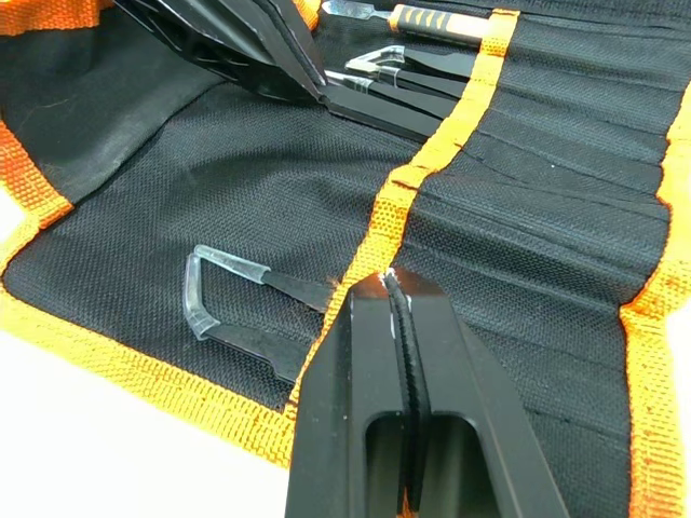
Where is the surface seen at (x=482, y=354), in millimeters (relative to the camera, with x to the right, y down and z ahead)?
(22, 16, 67)

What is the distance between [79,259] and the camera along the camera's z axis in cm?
11.3

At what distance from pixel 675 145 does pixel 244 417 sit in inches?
5.33

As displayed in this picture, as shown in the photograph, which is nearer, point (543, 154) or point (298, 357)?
point (298, 357)

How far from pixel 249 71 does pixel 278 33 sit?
0.56 inches

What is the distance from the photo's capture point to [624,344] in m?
0.09

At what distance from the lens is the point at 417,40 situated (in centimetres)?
16.2

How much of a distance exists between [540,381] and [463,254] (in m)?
0.03

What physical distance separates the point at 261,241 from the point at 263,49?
0.06 meters

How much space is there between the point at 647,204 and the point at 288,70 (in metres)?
0.10

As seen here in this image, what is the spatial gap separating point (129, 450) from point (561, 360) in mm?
98

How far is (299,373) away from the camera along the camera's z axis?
0.310 feet

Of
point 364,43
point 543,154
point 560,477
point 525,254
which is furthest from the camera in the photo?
point 364,43

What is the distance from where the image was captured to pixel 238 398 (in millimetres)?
94

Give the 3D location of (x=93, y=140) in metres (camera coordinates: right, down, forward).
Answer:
(-0.082, -0.037, 0.136)

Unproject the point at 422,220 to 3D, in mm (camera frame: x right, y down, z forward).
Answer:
(20, -9, 108)

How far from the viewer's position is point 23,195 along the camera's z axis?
0.12 m

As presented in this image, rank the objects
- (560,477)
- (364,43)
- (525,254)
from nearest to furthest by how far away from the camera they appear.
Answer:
(560,477) < (525,254) < (364,43)

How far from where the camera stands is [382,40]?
0.542 ft

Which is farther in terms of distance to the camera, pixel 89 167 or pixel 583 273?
pixel 89 167

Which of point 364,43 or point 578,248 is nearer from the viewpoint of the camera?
point 578,248

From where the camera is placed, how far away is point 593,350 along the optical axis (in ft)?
0.30

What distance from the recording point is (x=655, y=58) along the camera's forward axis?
143 mm
